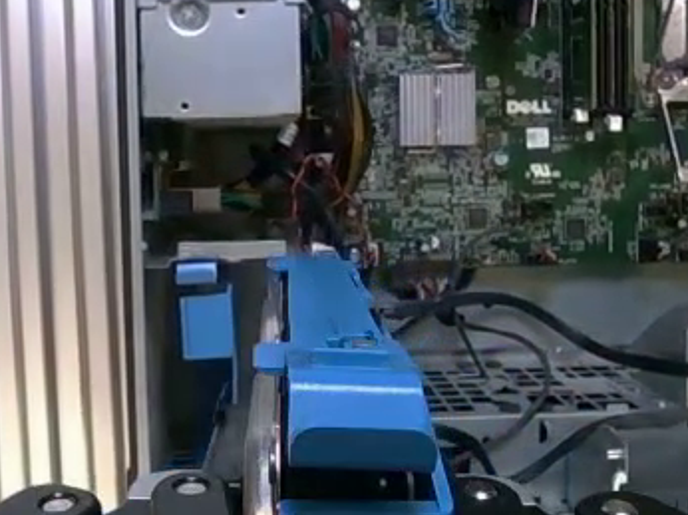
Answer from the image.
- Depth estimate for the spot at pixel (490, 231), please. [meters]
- 0.471 m, roughly.
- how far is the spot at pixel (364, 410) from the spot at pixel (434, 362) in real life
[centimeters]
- About 38.8 cm.
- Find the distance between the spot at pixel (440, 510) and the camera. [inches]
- The camera is 4.2 in from the spot at pixel (440, 510).
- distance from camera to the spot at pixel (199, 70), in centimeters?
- The depth is 30.2 cm.
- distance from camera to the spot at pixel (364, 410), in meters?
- It's about 0.106 m away.
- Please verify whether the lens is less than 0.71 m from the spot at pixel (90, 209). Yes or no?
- Yes
